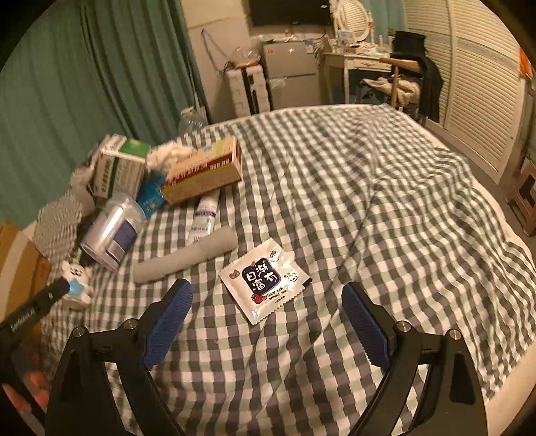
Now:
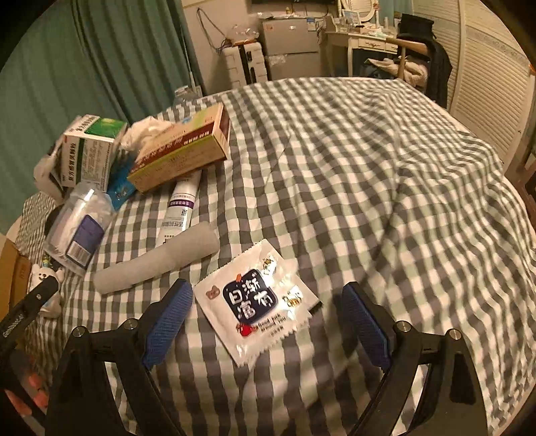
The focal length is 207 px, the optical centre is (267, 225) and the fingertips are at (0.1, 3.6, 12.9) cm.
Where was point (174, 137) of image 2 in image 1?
[199, 162]
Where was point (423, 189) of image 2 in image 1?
[390, 199]
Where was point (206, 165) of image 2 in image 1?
[225, 185]
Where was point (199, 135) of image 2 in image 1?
[221, 162]
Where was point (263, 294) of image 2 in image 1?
[270, 274]
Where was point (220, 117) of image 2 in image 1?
[235, 147]
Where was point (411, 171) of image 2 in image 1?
[382, 186]
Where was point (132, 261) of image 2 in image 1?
[165, 257]
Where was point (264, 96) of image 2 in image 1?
[267, 127]
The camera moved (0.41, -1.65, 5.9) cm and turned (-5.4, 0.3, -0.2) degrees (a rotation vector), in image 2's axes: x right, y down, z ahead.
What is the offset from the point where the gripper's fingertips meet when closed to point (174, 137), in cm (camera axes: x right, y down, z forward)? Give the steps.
Match in image 1: (199, 162)
Lens distortion: too large to triangulate
Depth ≈ 17.2 cm
Right of the camera ≈ -9.0 cm
Down from the camera ≈ -8.4 cm
Offset = (right, down, depth) − fingertips = (-9.0, -8.4, 17.2) − (0.1, 3.6, 12.9) = (-9.1, -12.0, 4.3) cm
If I closed now, would that point be between the fingertips? no
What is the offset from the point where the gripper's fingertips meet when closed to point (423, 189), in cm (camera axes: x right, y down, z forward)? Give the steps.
Match in image 1: (390, 199)
Lens distortion: too large to triangulate
Depth ≈ 13.9 cm
Right of the camera ≈ 13.4 cm
Down from the camera ≈ -3.1 cm
Offset = (right, down, depth) − fingertips = (13.4, -3.1, 13.9) − (0.1, 3.6, 12.9) = (13.3, -6.7, 1.0) cm
If I closed now, would that point be between the fingertips? no
